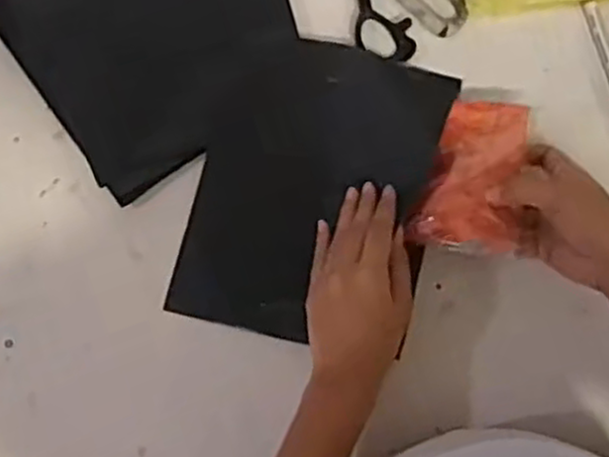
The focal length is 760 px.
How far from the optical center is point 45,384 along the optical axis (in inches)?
23.32

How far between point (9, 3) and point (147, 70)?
0.13m

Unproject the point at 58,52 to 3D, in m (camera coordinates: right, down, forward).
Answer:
(-0.204, -0.147, 0.639)

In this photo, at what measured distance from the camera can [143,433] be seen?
584mm

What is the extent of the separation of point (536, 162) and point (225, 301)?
264mm

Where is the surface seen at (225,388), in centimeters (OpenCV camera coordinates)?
(-6.0, 12.2, 58.7)

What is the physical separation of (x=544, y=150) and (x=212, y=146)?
0.26 m

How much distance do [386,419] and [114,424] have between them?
205mm

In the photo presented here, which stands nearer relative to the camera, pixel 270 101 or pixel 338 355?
pixel 338 355

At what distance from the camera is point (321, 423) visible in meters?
0.51

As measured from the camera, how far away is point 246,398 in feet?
1.91

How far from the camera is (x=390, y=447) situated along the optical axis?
56.6 cm

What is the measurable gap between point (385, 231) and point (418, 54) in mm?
182

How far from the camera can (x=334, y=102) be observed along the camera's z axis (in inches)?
24.01

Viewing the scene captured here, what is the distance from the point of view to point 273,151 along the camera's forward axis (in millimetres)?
614

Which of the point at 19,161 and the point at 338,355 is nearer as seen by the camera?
the point at 338,355

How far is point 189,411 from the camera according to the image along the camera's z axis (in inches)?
23.06

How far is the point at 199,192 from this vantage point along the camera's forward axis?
2.018 ft

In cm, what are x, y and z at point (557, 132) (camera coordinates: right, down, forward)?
(20.8, -8.0, 61.8)

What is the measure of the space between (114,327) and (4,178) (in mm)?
154
